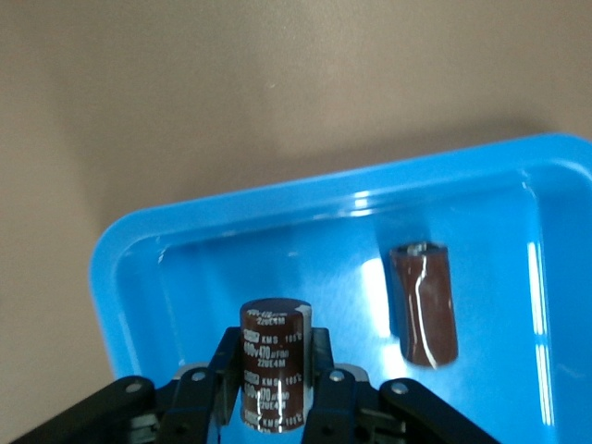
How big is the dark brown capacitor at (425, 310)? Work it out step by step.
True size: about 6.5 cm
Edge pixels: (417, 242), (432, 366)
Size in the image = sqrt((432 - 417)^2 + (366 - 242)^2) = 125 px
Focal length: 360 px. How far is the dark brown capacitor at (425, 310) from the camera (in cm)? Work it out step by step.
Distance from the camera = focal length * true size / size in the image = 360 * 6.5 / 125 = 18.7 cm
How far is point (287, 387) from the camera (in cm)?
13.5
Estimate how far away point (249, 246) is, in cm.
20.2
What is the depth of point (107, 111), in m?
0.19
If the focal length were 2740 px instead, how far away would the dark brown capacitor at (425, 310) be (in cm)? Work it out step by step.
Distance from the camera = focal length * true size / size in the image = 2740 * 6.5 / 125 = 142.5 cm
